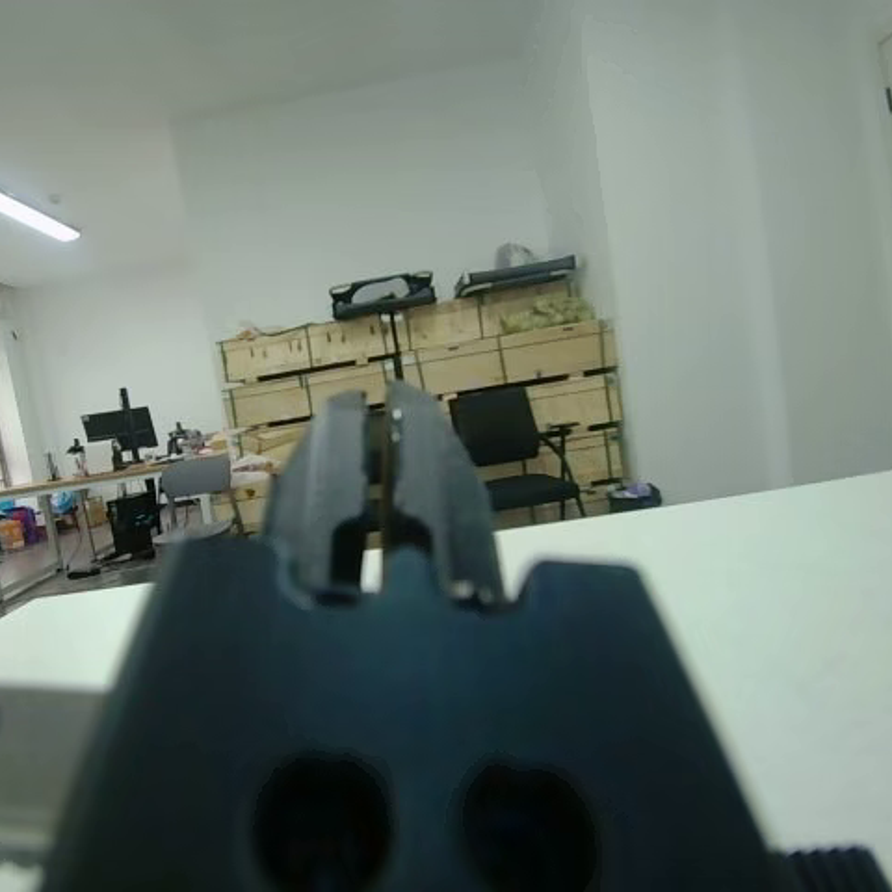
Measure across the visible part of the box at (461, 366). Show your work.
True size ~ 49.2 cm
Edge pixels: (423, 374), (499, 360)
Size in pixels = sqrt((499 - 423)**2 + (374 - 360)**2) = 77 px
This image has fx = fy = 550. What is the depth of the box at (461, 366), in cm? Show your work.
Depth = focal length * true size / size in pixels = 550 * 49.2 / 77 = 351.4 cm
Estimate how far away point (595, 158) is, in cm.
285.8
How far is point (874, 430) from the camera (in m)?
2.798
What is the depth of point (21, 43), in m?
2.671
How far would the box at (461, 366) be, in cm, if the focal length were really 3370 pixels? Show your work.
Depth = focal length * true size / size in pixels = 3370 * 49.2 / 77 = 2153.3 cm
